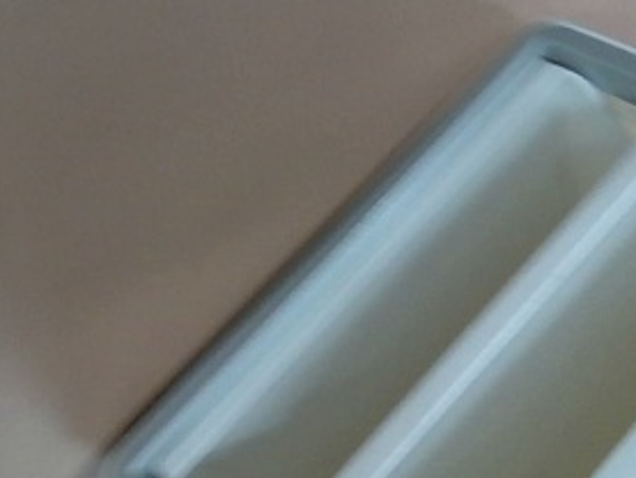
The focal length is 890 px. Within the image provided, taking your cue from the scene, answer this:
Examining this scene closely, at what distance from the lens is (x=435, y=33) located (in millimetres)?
369

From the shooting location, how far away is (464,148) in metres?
0.394

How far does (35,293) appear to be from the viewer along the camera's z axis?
29.3 centimetres

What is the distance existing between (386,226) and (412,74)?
0.064 metres

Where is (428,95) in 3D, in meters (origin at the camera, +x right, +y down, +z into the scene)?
(0.047, -0.062, 0.389)

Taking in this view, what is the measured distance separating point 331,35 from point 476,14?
0.282ft

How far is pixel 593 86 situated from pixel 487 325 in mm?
126

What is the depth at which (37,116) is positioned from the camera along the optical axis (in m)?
0.257

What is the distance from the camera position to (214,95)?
0.302 meters

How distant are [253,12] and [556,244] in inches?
6.13

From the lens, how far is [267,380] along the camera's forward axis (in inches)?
14.64

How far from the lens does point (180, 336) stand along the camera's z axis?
0.358 meters

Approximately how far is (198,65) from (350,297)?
0.446ft

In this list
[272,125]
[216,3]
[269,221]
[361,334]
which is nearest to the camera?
[216,3]

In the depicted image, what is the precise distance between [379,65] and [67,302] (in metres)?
0.153

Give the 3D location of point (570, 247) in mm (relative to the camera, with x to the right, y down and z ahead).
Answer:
(100, 3, 362)

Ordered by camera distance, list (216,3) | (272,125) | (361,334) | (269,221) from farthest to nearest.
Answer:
(361,334) → (269,221) → (272,125) → (216,3)

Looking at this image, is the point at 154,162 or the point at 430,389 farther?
the point at 430,389

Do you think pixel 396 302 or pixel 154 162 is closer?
pixel 154 162

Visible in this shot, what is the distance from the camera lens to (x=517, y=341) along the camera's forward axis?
1.206 ft

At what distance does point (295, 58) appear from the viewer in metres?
0.320

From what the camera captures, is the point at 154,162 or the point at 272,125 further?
the point at 272,125

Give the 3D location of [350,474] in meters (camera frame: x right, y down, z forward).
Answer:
(0.011, 0.084, 0.323)
